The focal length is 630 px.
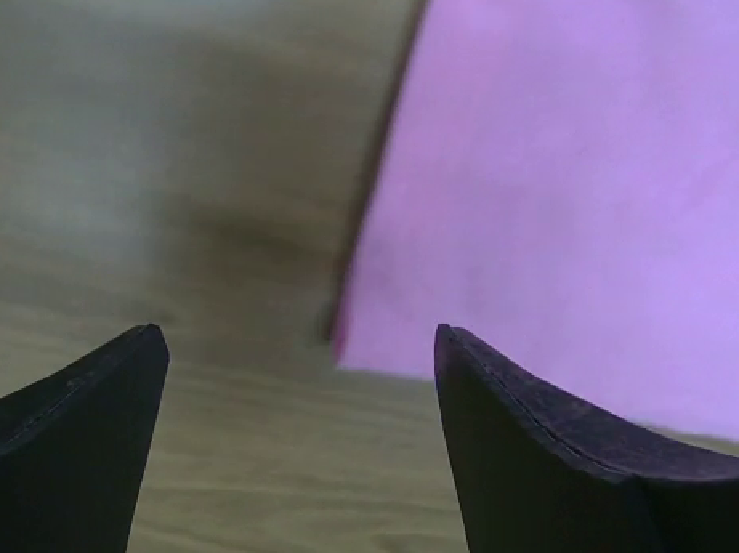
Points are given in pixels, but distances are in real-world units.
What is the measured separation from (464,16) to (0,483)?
148 mm

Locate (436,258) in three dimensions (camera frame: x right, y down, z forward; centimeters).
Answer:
(2.0, -0.5, 18.9)

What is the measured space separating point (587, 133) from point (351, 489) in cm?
13.7

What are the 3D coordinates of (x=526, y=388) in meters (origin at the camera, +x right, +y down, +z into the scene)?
(0.025, 0.018, 0.103)

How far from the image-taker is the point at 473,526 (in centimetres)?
11.6

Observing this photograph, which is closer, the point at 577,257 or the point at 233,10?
the point at 233,10

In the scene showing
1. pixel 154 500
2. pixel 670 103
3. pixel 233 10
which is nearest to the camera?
pixel 233 10

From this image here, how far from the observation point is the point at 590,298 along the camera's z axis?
0.658 feet

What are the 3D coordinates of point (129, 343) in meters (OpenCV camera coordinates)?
(-0.049, 0.014, 0.125)

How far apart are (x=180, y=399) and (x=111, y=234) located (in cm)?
5.7

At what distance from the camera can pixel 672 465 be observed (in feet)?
0.230

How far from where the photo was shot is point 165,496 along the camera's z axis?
0.207 m

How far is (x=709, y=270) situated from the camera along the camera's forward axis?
0.663 feet

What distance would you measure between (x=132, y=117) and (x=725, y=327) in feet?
0.636

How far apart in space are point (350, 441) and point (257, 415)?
32 mm

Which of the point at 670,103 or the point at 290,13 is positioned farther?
the point at 670,103

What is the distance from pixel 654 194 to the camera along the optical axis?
191 millimetres

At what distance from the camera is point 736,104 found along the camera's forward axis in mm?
184

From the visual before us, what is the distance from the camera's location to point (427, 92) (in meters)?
0.171

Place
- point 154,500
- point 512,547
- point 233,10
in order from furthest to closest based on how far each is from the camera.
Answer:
point 154,500 → point 233,10 → point 512,547

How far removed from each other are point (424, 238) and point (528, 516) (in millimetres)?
110

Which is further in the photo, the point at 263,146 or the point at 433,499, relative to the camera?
the point at 433,499

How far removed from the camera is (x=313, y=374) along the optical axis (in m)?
0.198
